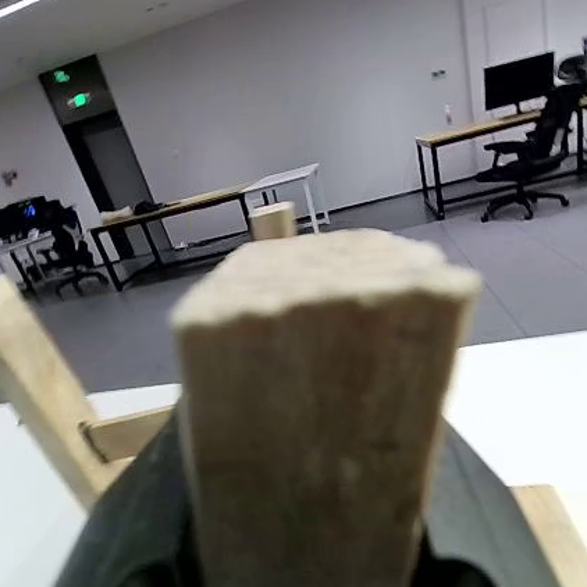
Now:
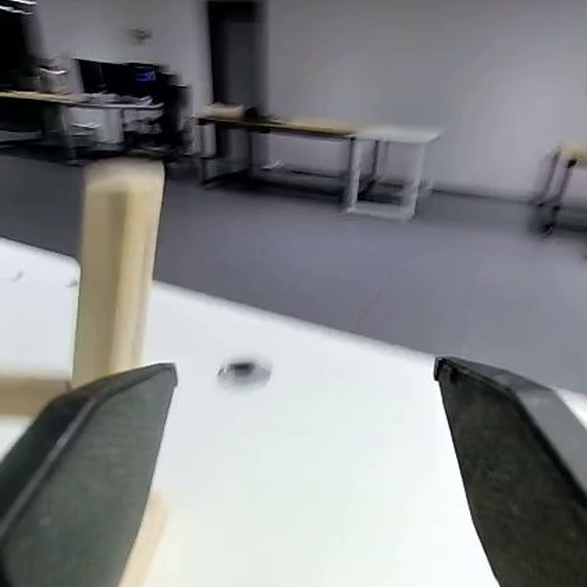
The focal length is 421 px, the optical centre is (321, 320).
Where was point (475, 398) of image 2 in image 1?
on the gripper
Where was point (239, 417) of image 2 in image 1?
hidden
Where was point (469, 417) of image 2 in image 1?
on the gripper
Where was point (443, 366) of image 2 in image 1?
on the gripper
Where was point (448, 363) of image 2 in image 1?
on the gripper
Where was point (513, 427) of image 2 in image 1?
on the gripper
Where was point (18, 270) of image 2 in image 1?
out of view
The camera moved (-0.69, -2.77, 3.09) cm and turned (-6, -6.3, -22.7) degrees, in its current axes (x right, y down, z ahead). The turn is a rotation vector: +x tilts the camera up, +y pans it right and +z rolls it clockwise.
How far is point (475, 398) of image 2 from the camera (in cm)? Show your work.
Match in image 1: it moves with the camera, so can't triangulate
Depth ≈ 8.3 cm
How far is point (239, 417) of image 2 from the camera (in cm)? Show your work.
Match in image 1: hidden, so can't triangulate
Depth ≈ 37.3 cm
